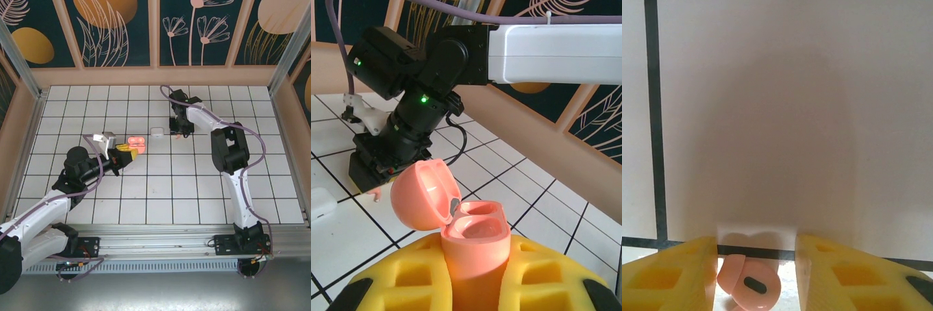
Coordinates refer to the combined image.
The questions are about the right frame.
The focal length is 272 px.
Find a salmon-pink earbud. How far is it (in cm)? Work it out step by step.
Pixel: (748, 290)
Endpoints: (717, 282), (780, 282)
Span in the image = 780 - 717 = 63 px
Actual span: about 2.1 cm
Distance from the camera = focal length * actual span / span in the image = 272 * 2.1 / 63 = 9.1 cm
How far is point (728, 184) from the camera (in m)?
0.09
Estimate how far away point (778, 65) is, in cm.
8.0
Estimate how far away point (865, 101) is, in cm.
8.0
